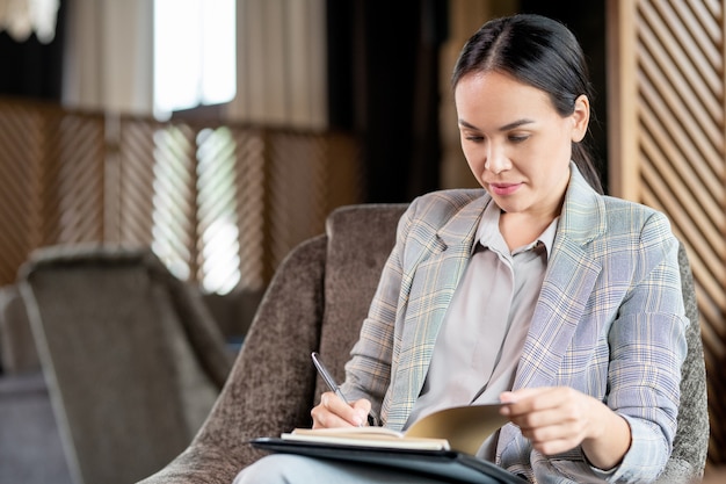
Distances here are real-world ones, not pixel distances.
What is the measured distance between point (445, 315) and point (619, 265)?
224 mm

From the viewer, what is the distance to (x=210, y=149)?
613 centimetres

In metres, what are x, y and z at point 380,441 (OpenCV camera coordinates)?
(0.02, 0.18, 0.96)

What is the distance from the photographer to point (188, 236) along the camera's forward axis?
6039 mm

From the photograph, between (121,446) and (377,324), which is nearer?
(377,324)

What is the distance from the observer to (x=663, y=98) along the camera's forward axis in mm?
3127

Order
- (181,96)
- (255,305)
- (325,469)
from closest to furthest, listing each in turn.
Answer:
(325,469) < (255,305) < (181,96)

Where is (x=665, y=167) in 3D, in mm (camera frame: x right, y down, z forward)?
(896, -220, 3104)

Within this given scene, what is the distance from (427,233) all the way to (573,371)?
0.29 metres

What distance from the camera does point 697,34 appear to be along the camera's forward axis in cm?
321

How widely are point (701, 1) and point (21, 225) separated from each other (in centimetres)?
384

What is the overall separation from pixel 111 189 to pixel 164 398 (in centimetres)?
357

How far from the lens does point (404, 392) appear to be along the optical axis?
1.26m

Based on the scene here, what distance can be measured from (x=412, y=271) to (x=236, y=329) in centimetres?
350

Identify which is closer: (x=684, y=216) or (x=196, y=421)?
(x=196, y=421)

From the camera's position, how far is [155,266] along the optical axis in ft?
8.34

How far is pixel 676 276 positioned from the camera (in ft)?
4.00

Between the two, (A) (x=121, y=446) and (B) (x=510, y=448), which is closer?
(B) (x=510, y=448)

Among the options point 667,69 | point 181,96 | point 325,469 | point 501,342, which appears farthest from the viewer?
point 181,96

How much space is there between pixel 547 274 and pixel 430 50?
5155mm

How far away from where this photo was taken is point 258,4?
6559 mm

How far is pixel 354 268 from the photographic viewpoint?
1593 millimetres

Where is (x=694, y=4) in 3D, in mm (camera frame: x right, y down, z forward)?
(1021, -733, 3227)
